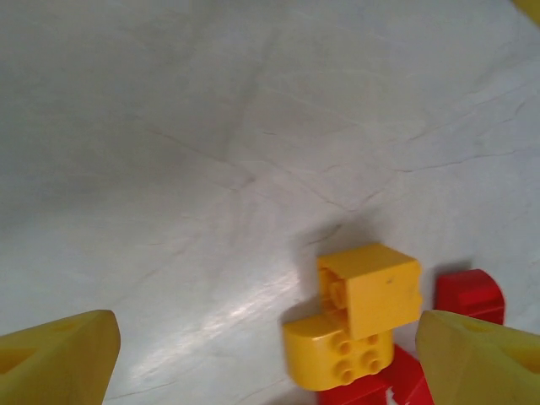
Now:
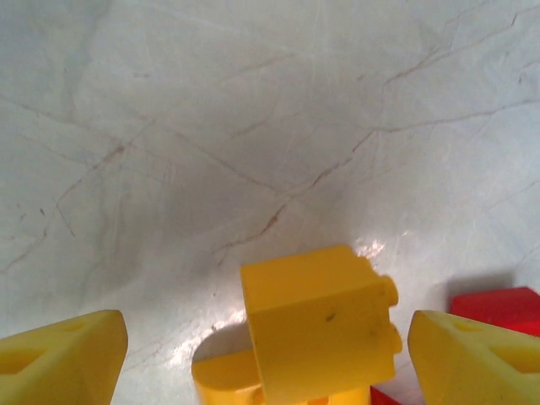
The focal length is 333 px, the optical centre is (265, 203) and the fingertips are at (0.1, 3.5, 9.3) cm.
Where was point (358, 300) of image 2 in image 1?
[404, 271]
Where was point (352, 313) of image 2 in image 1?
[400, 279]
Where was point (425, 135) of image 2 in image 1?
[425, 174]
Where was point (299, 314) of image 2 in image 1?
[373, 280]
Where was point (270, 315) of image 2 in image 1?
[358, 281]
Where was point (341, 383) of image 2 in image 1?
[393, 321]
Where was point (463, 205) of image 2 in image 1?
[444, 218]
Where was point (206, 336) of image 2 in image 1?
[291, 306]
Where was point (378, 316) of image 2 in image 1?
[413, 281]
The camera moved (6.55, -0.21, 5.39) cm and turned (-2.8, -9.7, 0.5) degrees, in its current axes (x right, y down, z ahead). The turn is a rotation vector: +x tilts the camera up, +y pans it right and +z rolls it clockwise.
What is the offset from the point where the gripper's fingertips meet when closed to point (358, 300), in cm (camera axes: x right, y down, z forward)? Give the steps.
Same point in image 1: (404, 271)
Lens distortion: small
Without the rotation = (404, 271) rotated by (2.8, 9.7, -0.5) degrees = (475, 258)
Disparity in x = 475 - 358 = 117 px
Pixels from centre = 475 - 265 = 210 px
Depth = (focal length · move right - pixels from centre · move ahead) / disparity = (333 · 6.55 - 210 · 5.39) / 117 = (2181.15 - 1131.9) / 117 = 1049.25 / 117 = 9.0 cm
Right of the camera = (x - centre x) · depth / focal length = (358 - 265) · 9.0 / 333 = 2.5 cm
Down from the camera = (y - centre y) · depth / focal length = (300 - 203) · 9.0 / 333 = 2.6 cm
Offset = (right, down, depth) - fingertips = (2.5, 2.6, 9.0) - (0.1, 3.5, 9.3) = (2.4, -0.9, -0.3) cm
Would the fingertips close on that exact spot? maybe
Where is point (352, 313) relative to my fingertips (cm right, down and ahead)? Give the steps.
Same point in image 1: (400, 279)
Lens distortion: small
Without the rotation = (400, 279) rotated by (2.8, 9.7, -0.5) degrees = (470, 266)
Disparity in x = 470 - 352 = 118 px
Pixels from centre = 470 - 265 = 205 px
Depth = (focal length · move right - pixels from centre · move ahead) / disparity = (333 · 6.55 - 205 · 5.39) / 118 = (2181.15 - 1104.95) / 118 = 1076.2 / 118 = 9.1 cm
Right of the camera = (x - centre x) · depth / focal length = (352 - 265) · 9.1 / 333 = 2.4 cm
Down from the camera = (y - centre y) · depth / focal length = (313 - 203) · 9.1 / 333 = 3.0 cm
Offset = (right, down, depth) - fingertips = (2.4, 3.0, 9.1) - (0.1, 3.5, 9.3) = (2.3, -0.5, -0.2) cm
Would the fingertips close on that exact spot? maybe
